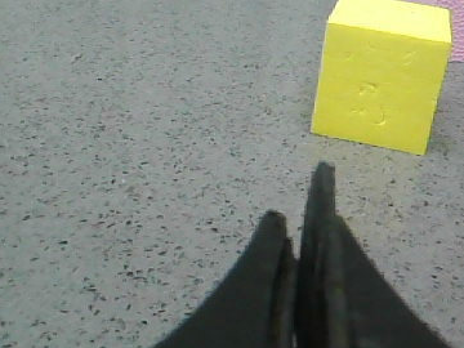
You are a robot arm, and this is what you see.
The distance from the camera to the yellow foam cube is 0.301 m.
A gripper closing on the yellow foam cube needs an opening of about 0.058 m.
